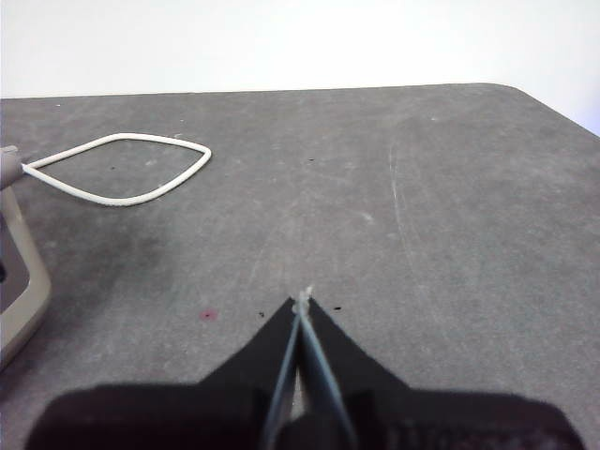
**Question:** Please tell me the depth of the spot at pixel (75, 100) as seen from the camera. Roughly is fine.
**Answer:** 27 inches

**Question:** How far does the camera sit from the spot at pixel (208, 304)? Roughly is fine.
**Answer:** 12 inches

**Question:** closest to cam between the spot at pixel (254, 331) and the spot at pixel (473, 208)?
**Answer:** the spot at pixel (254, 331)

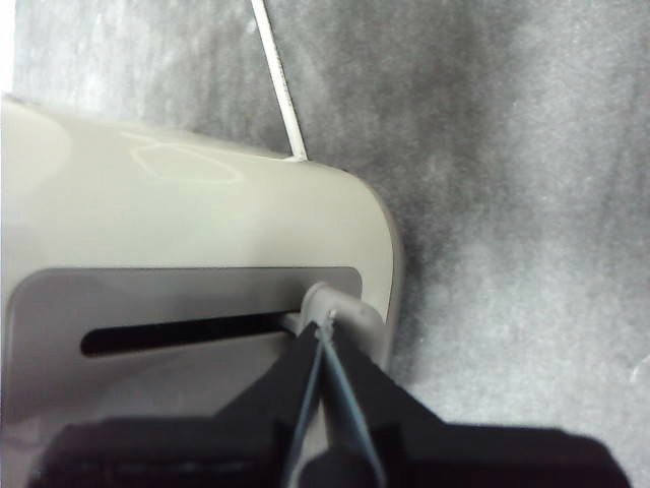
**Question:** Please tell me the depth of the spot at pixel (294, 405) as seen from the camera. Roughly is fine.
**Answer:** 3 inches

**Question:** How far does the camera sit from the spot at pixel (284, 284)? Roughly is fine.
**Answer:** 5 inches

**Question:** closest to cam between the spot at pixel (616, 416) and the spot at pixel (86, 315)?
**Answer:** the spot at pixel (86, 315)

